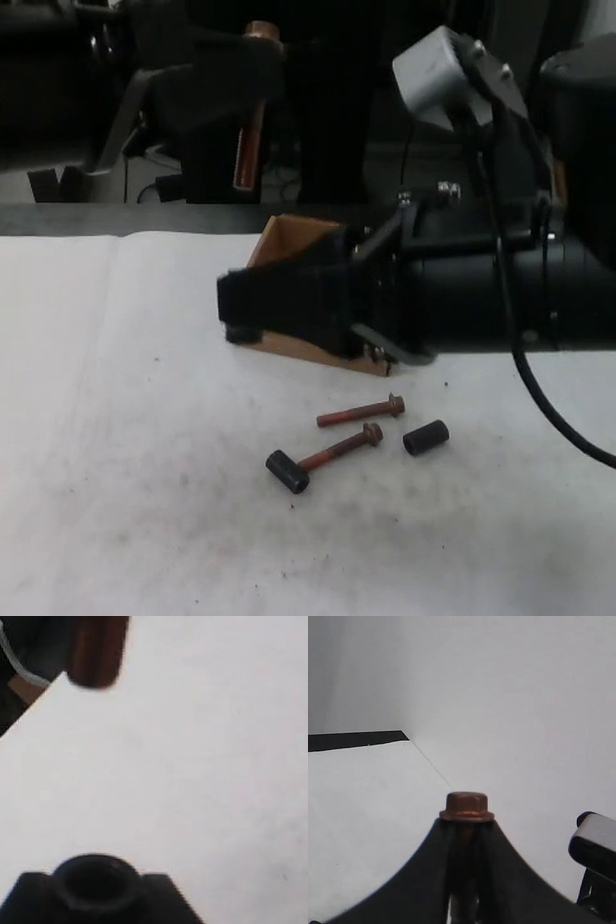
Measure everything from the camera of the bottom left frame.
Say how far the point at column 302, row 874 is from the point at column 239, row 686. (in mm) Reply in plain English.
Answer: A string stretched from the point at column 302, row 874 to the point at column 239, row 686 would measure 202 mm.
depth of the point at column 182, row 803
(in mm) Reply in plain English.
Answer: The depth of the point at column 182, row 803 is 498 mm.
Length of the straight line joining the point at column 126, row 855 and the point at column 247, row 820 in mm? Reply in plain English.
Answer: The point at column 126, row 855 and the point at column 247, row 820 sit about 108 mm from each other.
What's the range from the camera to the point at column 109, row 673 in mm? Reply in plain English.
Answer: The depth of the point at column 109, row 673 is 93 mm.
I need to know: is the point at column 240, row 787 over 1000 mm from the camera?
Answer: no
